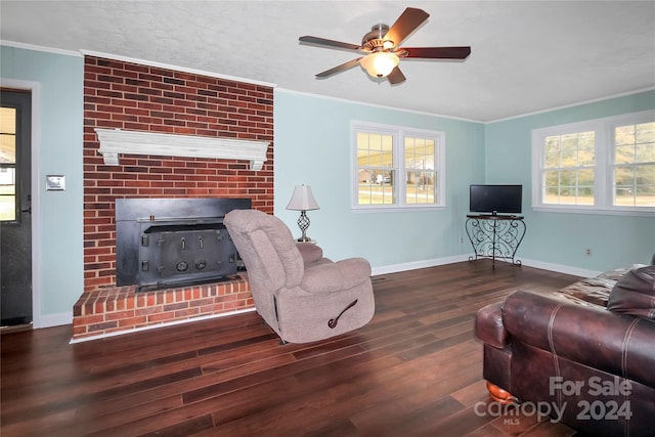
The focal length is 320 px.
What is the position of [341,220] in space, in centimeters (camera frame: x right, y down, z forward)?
(19, 3, 451)

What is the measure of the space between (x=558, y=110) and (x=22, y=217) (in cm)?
680

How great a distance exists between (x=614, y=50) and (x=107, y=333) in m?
5.20

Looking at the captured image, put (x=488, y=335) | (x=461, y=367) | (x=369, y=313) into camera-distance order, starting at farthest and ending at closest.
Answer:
(x=369, y=313) > (x=461, y=367) > (x=488, y=335)

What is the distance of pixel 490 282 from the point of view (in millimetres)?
4312

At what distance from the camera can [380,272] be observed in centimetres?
482

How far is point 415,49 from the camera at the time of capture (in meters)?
2.17

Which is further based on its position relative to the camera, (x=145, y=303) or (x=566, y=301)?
(x=145, y=303)

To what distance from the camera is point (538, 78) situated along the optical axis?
3.72 meters

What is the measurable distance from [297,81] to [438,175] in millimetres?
2998

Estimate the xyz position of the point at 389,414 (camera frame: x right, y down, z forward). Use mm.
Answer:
(332, 1053, 1729)

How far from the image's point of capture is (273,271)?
2.25 metres

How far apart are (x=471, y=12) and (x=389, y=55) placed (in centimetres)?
76

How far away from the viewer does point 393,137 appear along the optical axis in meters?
5.04

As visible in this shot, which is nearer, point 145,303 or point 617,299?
point 617,299

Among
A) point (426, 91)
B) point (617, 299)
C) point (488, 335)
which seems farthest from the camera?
point (426, 91)

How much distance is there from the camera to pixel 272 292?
2383 mm

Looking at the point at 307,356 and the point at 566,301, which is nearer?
the point at 566,301

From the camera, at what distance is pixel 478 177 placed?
5949 millimetres

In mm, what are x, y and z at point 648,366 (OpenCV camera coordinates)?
(1177, 544, 1183)

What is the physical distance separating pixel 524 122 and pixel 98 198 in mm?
6098

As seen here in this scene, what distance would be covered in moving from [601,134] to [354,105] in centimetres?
347

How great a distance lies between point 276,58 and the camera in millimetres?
3143
